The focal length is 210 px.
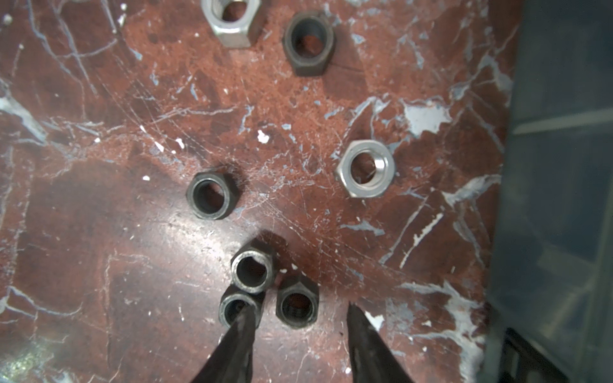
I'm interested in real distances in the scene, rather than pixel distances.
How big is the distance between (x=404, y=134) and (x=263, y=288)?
0.10 metres

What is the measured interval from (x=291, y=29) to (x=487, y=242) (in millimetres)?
132

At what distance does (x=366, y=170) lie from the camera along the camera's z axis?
106 millimetres

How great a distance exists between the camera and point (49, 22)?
106 millimetres

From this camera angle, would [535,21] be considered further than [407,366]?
No

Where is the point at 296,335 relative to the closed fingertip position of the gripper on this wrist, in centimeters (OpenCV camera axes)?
(0.0, 2.3, 2.5)

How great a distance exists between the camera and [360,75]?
10.2cm

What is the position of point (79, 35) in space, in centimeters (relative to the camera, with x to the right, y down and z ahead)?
(-10.8, -7.3, 10.6)

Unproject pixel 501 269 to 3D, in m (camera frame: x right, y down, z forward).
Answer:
(0.093, 0.033, 0.099)

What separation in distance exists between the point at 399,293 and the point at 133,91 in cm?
16.7

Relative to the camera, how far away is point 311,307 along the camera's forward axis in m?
0.11

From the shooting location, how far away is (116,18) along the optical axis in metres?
0.10

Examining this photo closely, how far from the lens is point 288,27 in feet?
0.30

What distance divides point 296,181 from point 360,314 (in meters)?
0.06

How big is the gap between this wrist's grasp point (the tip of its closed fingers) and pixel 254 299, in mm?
24

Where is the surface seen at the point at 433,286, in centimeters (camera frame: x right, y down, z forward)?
(7.0, 4.5, 11.2)

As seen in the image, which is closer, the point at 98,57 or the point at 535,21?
the point at 535,21

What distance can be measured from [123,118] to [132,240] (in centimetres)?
6.0

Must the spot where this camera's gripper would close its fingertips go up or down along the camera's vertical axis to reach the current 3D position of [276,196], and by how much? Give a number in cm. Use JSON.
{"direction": "up", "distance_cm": 4.9}

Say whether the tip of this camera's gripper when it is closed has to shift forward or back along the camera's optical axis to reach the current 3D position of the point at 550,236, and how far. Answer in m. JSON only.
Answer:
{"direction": "back", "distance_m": 0.017}

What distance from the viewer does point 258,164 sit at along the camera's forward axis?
0.11 meters

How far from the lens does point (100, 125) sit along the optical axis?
0.11 metres

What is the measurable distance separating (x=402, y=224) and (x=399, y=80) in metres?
0.07

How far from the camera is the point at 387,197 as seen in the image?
10.8 centimetres
